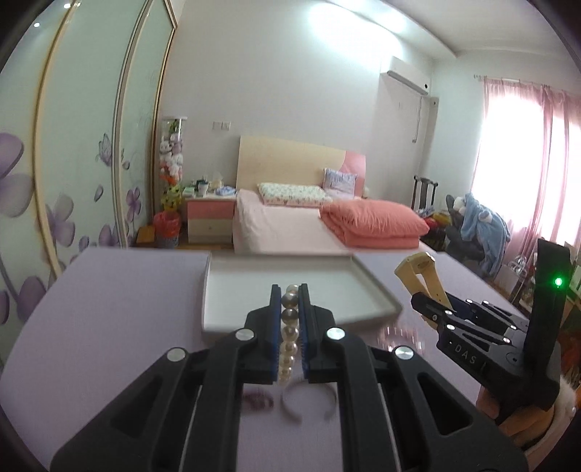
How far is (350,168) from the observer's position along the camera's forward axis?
2467mm

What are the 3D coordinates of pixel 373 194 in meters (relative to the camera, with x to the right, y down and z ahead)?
(1.113, -0.569, 2.798)

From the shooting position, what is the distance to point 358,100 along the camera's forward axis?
221.4 centimetres

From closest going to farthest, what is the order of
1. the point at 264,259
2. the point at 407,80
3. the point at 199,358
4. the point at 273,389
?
the point at 199,358 → the point at 273,389 → the point at 264,259 → the point at 407,80

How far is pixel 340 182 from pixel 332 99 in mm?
969

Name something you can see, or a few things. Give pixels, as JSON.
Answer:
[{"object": "pearl bracelet", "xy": [289, 334]}, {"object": "grey open bangle", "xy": [309, 403]}]

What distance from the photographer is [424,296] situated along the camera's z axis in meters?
0.180

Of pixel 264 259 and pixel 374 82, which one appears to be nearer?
pixel 264 259

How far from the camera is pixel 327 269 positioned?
496 millimetres

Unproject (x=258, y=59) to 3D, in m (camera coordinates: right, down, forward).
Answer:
(-0.327, -1.815, 1.736)

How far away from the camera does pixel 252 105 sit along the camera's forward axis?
6.378ft

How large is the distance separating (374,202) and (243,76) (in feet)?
5.744

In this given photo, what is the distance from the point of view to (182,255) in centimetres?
45.5

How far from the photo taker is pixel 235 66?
171.0 cm

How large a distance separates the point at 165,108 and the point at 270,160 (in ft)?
4.062

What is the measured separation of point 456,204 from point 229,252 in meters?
2.301

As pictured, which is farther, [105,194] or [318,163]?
[318,163]

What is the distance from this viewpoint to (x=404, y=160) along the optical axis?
107.98 inches
